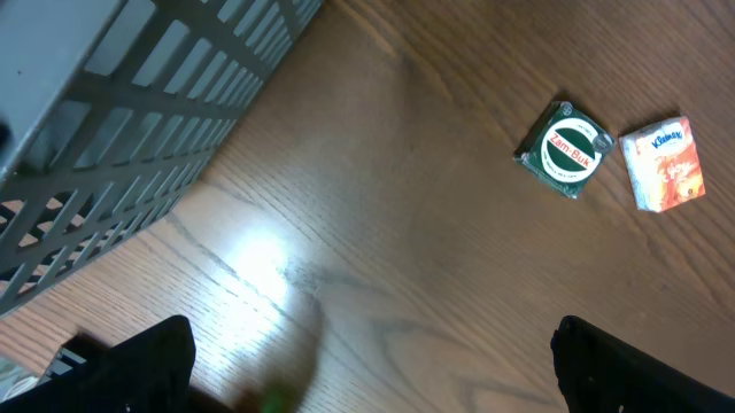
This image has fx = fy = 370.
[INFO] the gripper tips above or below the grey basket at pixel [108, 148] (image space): below
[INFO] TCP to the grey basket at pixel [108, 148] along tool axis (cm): 7.0
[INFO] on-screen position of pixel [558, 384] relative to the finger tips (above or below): below
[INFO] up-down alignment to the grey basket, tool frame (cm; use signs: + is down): -2.9
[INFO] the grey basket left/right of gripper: left
